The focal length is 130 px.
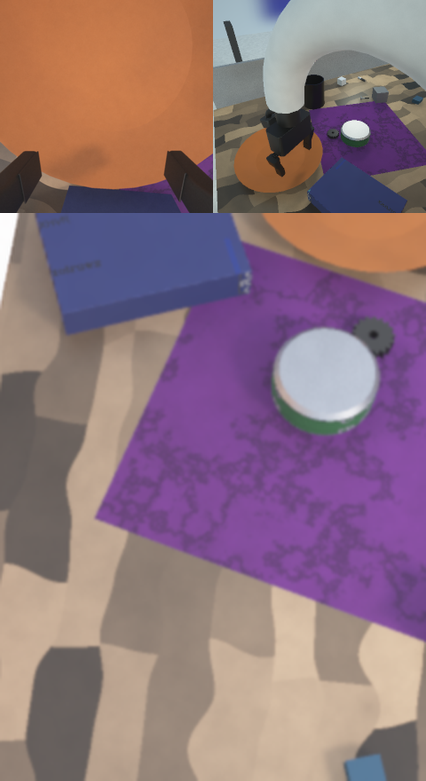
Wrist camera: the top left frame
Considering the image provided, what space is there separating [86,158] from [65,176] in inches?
0.90

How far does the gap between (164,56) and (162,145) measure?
79 mm

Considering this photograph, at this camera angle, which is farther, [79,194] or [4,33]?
[79,194]

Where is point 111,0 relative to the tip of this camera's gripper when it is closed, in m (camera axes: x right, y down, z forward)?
(0.005, -0.117, 0.013)

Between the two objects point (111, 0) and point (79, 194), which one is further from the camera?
point (79, 194)

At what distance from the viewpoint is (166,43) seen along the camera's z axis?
0.109m

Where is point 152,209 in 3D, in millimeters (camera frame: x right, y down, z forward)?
(47, 105, 135)

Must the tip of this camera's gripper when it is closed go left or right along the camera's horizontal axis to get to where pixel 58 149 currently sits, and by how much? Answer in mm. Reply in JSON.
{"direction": "left", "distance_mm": 42}

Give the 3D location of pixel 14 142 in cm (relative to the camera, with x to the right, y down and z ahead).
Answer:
(-7.7, 3.0, 11.1)

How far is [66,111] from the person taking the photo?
12.3cm

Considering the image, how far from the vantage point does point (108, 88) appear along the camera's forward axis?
0.387 ft

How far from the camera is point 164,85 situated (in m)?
0.118

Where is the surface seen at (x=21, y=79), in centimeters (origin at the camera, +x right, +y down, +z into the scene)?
(-7.1, -2.2, 11.1)

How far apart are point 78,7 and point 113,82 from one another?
0.062 metres

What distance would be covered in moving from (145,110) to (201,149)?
0.188ft

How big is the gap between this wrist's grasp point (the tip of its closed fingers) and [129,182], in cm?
5.3

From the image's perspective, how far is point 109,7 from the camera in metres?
0.101

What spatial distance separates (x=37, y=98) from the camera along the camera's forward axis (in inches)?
4.59

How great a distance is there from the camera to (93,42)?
4.24 inches

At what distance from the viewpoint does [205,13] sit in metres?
0.100

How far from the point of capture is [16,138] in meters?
0.112

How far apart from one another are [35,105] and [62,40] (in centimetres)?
6.0

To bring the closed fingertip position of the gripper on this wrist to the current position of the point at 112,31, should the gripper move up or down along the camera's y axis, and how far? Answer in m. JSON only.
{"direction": "up", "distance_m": 0.097}
